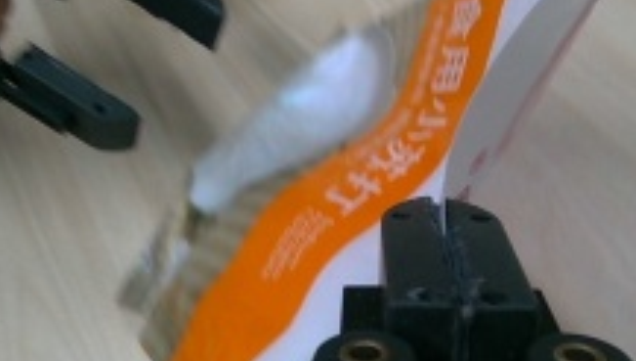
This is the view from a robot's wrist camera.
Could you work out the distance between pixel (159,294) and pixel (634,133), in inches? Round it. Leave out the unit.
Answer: 7
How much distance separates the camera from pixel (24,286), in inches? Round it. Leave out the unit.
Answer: 11
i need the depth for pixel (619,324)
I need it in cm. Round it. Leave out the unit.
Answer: 19
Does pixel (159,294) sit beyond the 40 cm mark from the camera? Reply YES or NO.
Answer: NO
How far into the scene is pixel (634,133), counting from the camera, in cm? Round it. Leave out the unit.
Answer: 23
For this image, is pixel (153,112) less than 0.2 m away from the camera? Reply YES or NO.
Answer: NO
